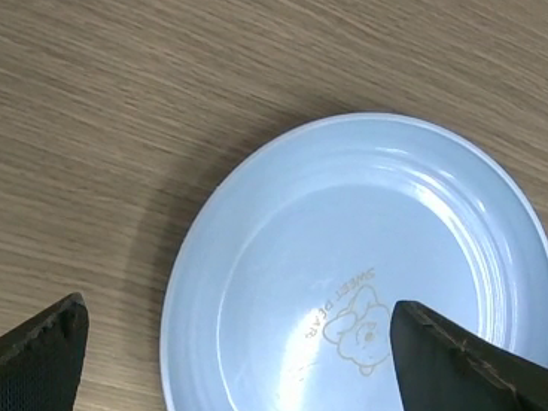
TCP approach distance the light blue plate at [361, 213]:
103mm
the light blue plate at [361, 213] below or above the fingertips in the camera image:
above
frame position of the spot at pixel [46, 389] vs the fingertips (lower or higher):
lower
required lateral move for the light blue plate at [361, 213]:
right
